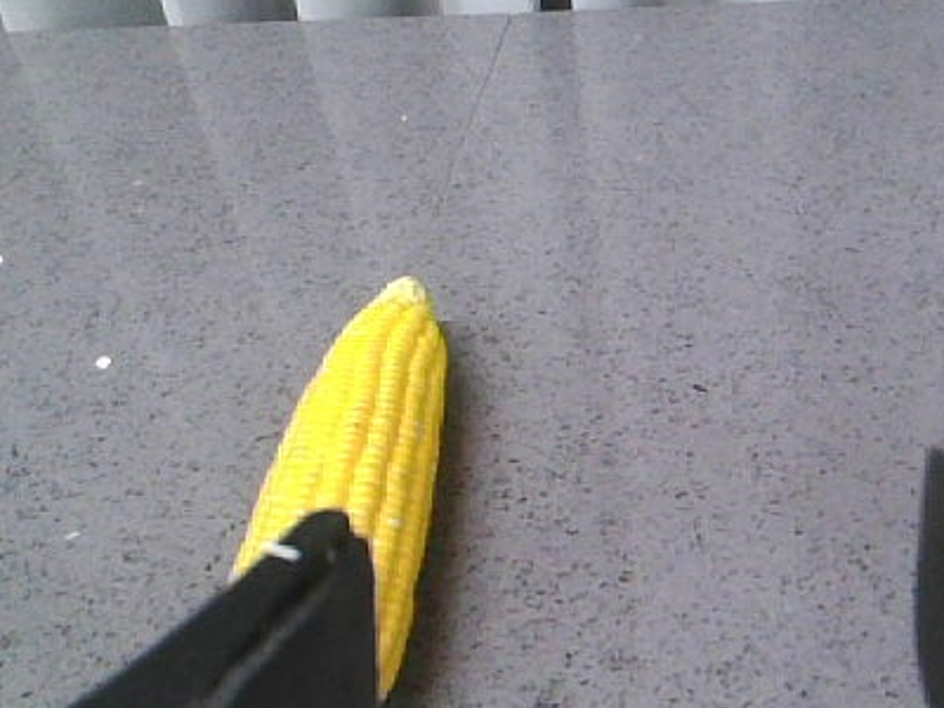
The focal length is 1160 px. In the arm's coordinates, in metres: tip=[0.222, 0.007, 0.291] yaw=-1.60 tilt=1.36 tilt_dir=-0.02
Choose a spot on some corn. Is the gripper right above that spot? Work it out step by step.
Corn: at (357, 451)
Spot straight below the gripper: below the image
Gap right in the image ≈ -0.096 m
Gap up in the image ≈ 0.173 m
Image right, in the arm's axes = (cos(yaw), sin(yaw)) = (cos(-1.60), sin(-1.60)) = (-0.029, -1.000)
Image up, in the arm's axes = (-sin(yaw), cos(yaw)) = (1.000, -0.029)
Move = gap right · image right + gap up · image up = -0.096 · (-0.029, -1.000) + 0.173 · (1.000, -0.029) = (0.176, 0.091) m
New position = tip + move = (0.222, 0.007) + (0.176, 0.091) = (0.398, 0.098) m
Distance to move = √(0.176² + 0.091²) = 0.198 m
Lined up (within 0.02 m)? 0.198 ≥ 0.02, so no
